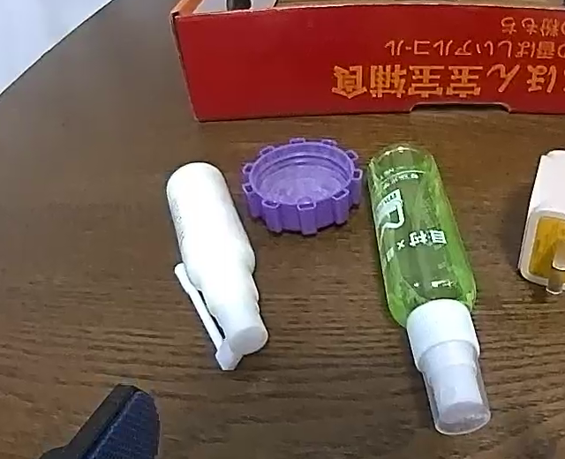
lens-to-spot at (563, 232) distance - 7.0 in
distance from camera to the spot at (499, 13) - 10.0 in
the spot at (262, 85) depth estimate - 12.0 in
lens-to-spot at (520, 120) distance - 11.5 in
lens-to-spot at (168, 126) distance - 13.1 in
